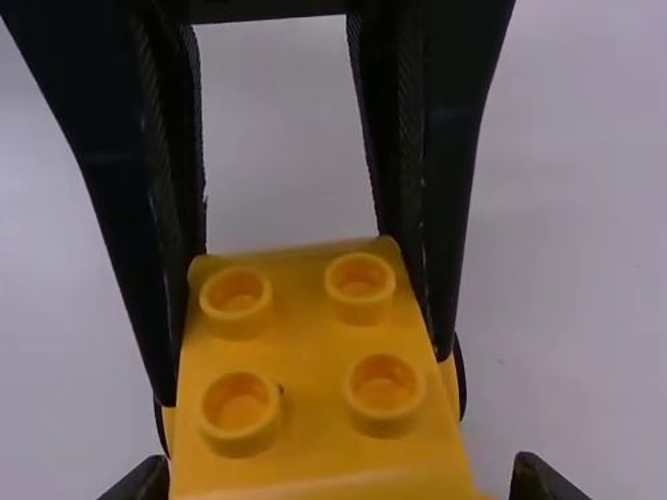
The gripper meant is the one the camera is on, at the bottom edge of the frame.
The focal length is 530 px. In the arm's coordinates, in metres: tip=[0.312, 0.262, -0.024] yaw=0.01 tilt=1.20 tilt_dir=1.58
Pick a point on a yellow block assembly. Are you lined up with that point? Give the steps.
Yellow block assembly: at (322, 492)
Spot straight below the gripper: (346, 487)
Gap right in the image ≈ -0.003 m
Gap up in the image ≈ -0.014 m
Image right, in the arm's axes = (cos(yaw), sin(yaw)) = (cos(0.01), sin(0.01)) = (1.000, 0.010)
Image up, in the arm's axes = (-sin(yaw), cos(yaw)) = (-0.010, 1.000)
Move = gap right × image right + gap up × image up = -0.003 × (1.000, 0.010) + (-0.014) × (-0.010, 1.000) = (-0.003, -0.014) m
Target = tip + move = (0.312, 0.262) + (-0.003, -0.014) = (0.309, 0.248) m
Distance to move = √((-0.003)² + (-0.014)²) = 0.014 m
Lined up (within 0.02 m)? 0.014 < 0.02, so yes
